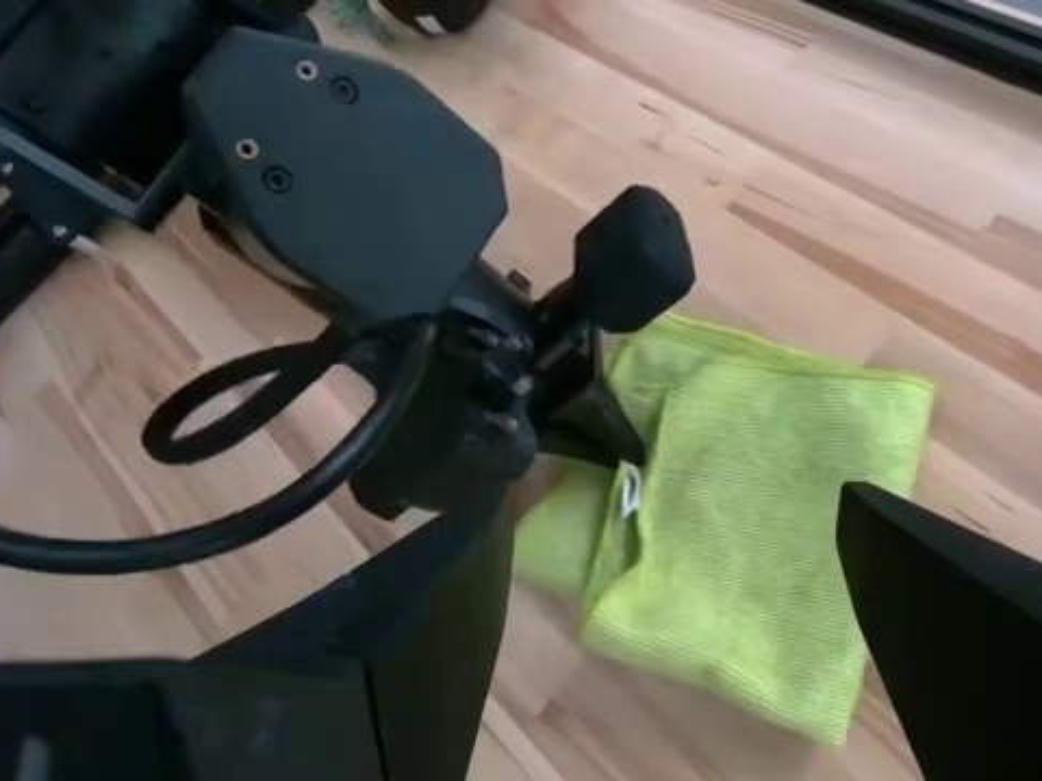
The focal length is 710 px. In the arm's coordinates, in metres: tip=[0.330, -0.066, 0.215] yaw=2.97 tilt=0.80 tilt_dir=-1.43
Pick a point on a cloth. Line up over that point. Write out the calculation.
Cloth: at (706, 582)
Where the gripper would land: (798, 620)
Error right in the picture ≈ -0.039 m
Error up in the picture ≈ 0.018 m
Picture right, in the arm's axes = (cos(yaw), sin(yaw)) = (cos(2.97), sin(2.97)) = (-0.985, 0.171)
Picture up, in the arm's axes = (-sin(yaw), cos(yaw)) = (-0.171, -0.985)
Move = error right × picture right + error up × picture up = -0.039 × (-0.985, 0.171) + 0.018 × (-0.171, -0.985) = (0.035, -0.024) m
Goal = tip + move = (0.330, -0.066) + (0.035, -0.024) = (0.365, -0.090) m
Length of the move = √(0.035² + (-0.024)²) = 0.042 m
Already lined up (within 0.02 m)? 0.042 ≥ 0.02, so no
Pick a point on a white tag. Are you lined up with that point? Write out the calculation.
White tag: at (630, 506)
Where the gripper would land: (798, 620)
Error right in the picture ≈ -0.071 m
Error up in the picture ≈ 0.053 m
Picture right, in the arm's axes = (cos(yaw), sin(yaw)) = (cos(2.97), sin(2.97)) = (-0.985, 0.171)
Picture up, in the arm's axes = (-sin(yaw), cos(yaw)) = (-0.171, -0.985)
Move = error right × picture right + error up × picture up = -0.071 × (-0.985, 0.171) + 0.053 × (-0.171, -0.985) = (0.061, -0.064) m
Goal = tip + move = (0.330, -0.066) + (0.061, -0.064) = (0.391, -0.130) m
Length of the move = √(0.061² + (-0.064)²) = 0.088 m
Lined up (within 0.02 m)? 0.088 ≥ 0.02, so no
